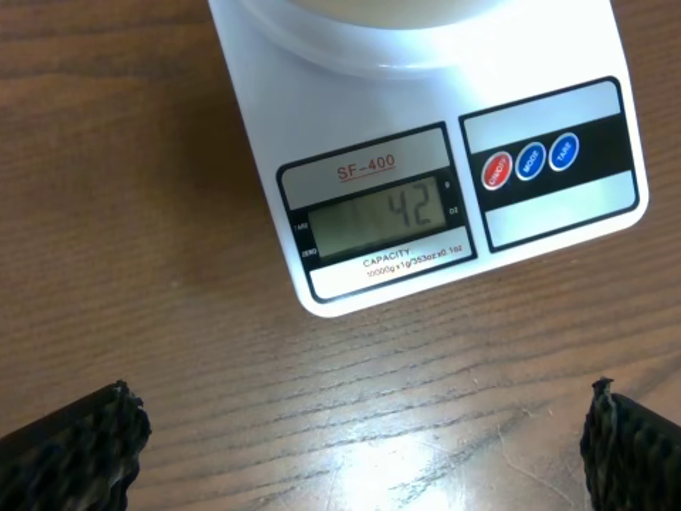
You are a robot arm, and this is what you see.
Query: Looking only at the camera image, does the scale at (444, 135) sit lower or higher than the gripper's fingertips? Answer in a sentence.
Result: The scale at (444, 135) is higher in the camera image.
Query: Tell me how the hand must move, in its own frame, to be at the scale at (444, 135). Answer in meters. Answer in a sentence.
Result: To land the fingertips on the scale, translate the gripper 0.030 m to the right, 0.036 m up and 0.108 m forward.
